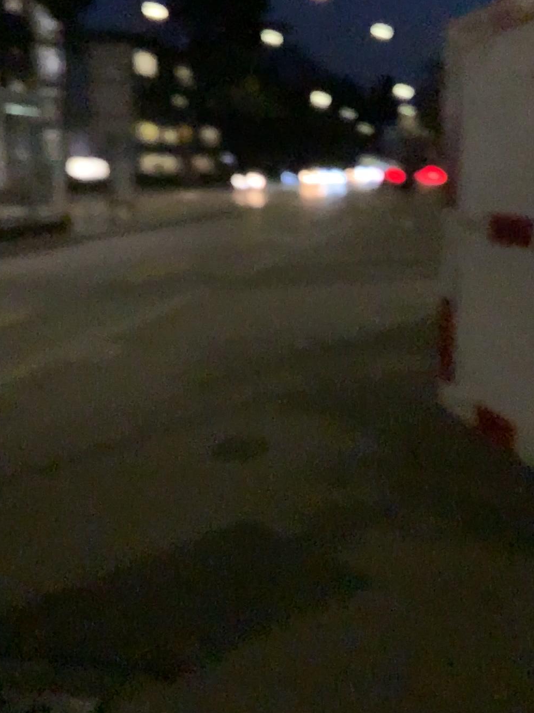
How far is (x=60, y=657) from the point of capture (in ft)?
8.36

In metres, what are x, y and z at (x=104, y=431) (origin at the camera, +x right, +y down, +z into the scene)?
(-0.85, 0.39, 4.61)

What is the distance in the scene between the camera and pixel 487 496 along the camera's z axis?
3.66 m

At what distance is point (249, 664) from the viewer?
2.48m

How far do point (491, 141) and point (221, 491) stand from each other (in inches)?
84.4

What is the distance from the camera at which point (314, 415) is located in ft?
16.1

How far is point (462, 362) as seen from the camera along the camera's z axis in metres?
4.84

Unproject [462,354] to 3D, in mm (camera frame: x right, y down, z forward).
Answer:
(1080, -9, 4829)

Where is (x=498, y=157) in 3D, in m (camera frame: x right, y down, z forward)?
(1.13, -0.96, 4.19)

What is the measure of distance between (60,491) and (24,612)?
1.01m

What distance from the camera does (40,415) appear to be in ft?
16.2

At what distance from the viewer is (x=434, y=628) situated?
2.62 m

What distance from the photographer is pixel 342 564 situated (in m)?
3.08

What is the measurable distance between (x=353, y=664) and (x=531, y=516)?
4.17ft

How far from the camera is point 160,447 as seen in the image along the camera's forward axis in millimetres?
4338
